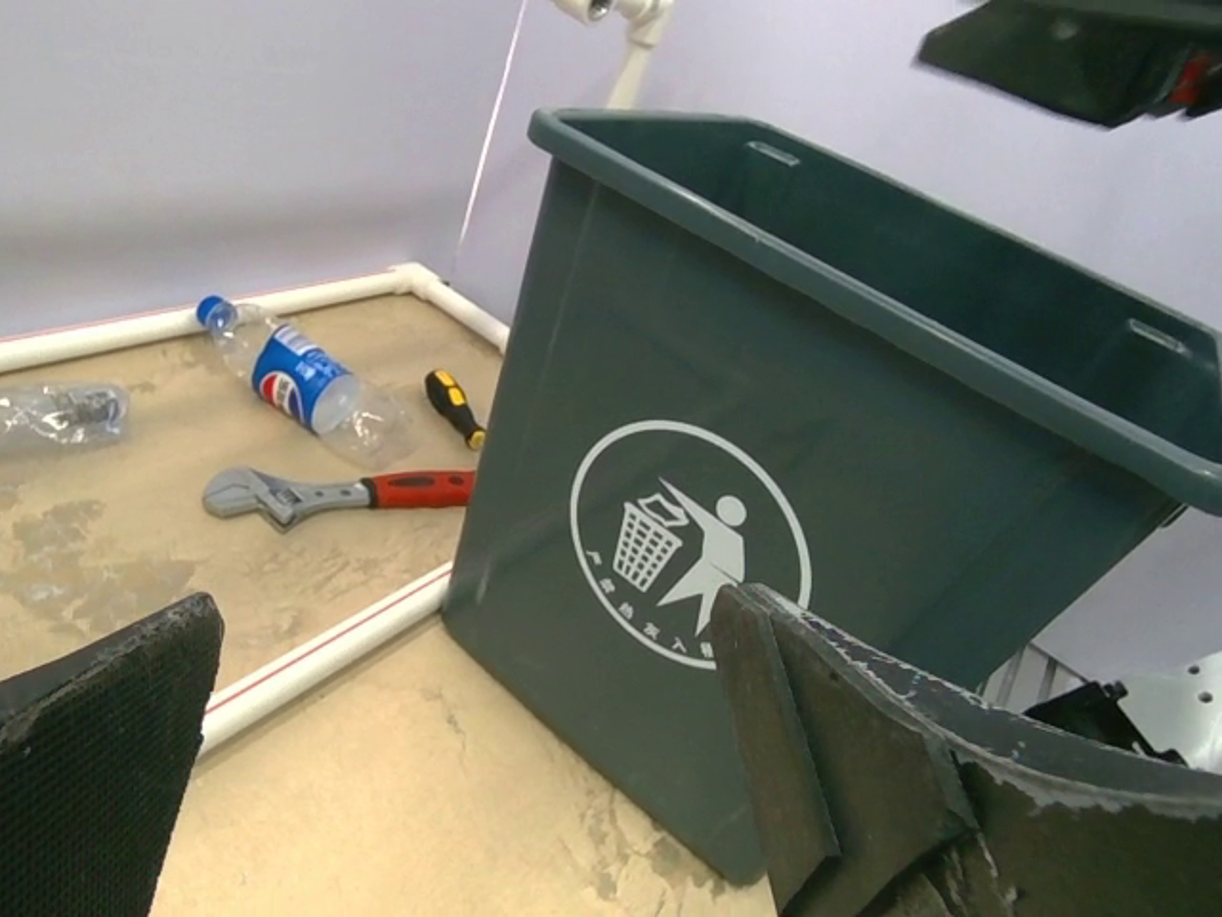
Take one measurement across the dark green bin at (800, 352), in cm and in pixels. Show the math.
Physical span ≈ 41.6 cm
Edges: (659, 820), (942, 206)
Span in the image = √((942 - 659)² + (820 - 206)²) = 676 px
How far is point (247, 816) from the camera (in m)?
0.429
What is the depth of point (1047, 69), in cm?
27.5
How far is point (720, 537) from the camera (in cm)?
38.8
